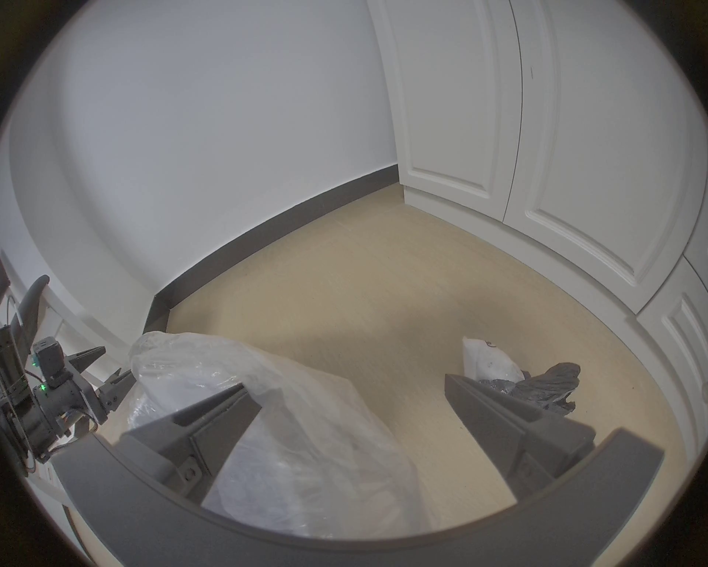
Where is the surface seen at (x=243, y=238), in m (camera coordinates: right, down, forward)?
(-0.426, -0.177, 0.661)

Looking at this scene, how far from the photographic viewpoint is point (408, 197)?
68.6 cm

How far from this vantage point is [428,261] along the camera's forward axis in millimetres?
487

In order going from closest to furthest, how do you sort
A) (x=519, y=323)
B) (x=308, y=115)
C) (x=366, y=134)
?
1. (x=519, y=323)
2. (x=308, y=115)
3. (x=366, y=134)

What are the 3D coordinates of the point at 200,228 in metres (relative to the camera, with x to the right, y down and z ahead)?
(-0.546, -0.200, 0.550)

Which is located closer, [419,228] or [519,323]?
[519,323]

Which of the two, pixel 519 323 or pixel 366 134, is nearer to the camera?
pixel 519 323

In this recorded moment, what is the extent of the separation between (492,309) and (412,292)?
0.183 meters

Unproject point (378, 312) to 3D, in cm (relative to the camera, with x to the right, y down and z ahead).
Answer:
(5.4, 6.0, 41.8)

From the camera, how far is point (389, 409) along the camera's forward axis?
11.09 inches

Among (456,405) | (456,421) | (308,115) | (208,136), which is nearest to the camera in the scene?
(456,405)

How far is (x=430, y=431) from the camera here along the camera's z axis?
0.243m

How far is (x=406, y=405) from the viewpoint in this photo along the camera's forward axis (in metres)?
0.280

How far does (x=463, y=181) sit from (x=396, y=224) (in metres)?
0.259

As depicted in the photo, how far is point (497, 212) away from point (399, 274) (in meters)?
0.303

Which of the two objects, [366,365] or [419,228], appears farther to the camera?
[419,228]

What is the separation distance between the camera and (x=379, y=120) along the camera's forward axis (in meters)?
0.651

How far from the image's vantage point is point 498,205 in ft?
1.260

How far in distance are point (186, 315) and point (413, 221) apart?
2.940 ft

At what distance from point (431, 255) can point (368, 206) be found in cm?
39.6

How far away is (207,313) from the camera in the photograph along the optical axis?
54.1cm

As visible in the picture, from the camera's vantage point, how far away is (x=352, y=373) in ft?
1.112

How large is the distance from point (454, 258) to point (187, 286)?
3.125ft
